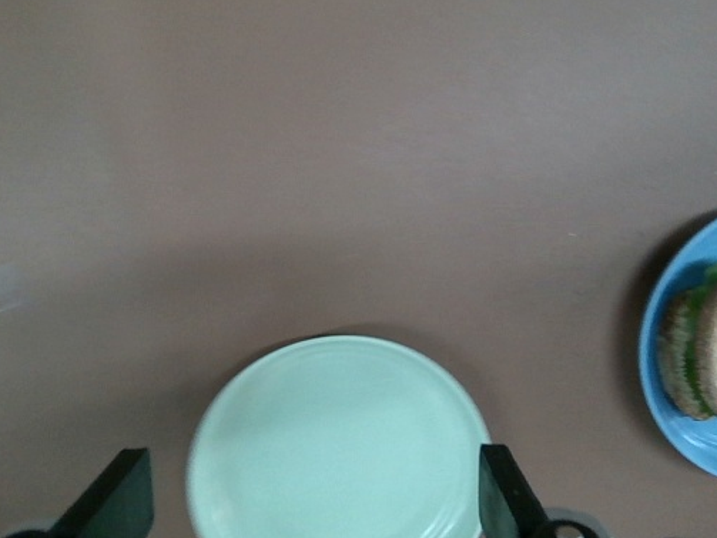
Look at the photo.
- How long would a straight line from point (590, 487) to point (207, 196) be?
a) 9 inches
b) 19 inches
c) 28 inches
d) 13 inches
- d)
- Give me the depth of point (590, 487).
a) 10 inches
b) 6 inches
c) 16 inches
d) 26 inches
- c)
- Camera-to-point (272, 376) range?
a) 26 inches
b) 14 inches
- b)
- Would you say point (79, 450) lies more than 7 inches from where the camera is?
a) No
b) Yes
- b)
- What is the distance between the camera and point (207, 196)?
a) 14 inches
b) 30 inches
c) 7 inches
d) 61 inches
- a)
